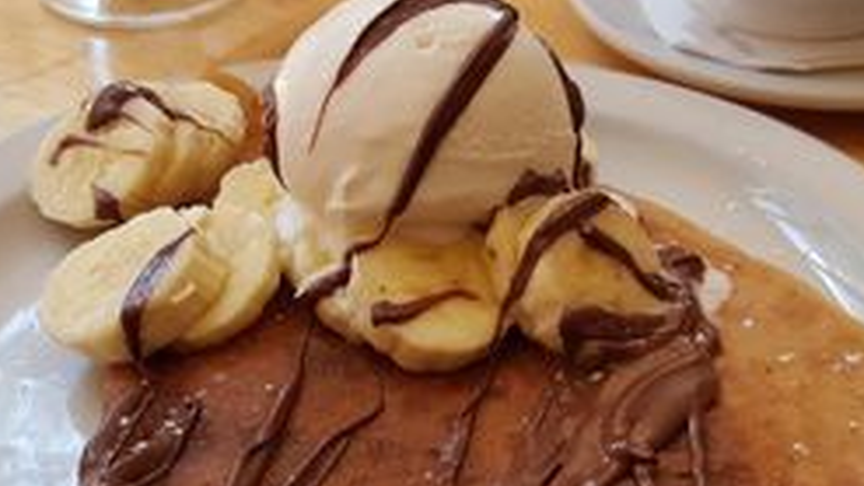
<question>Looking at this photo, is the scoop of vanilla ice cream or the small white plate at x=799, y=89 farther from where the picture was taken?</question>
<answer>The small white plate is the farther one.</answer>
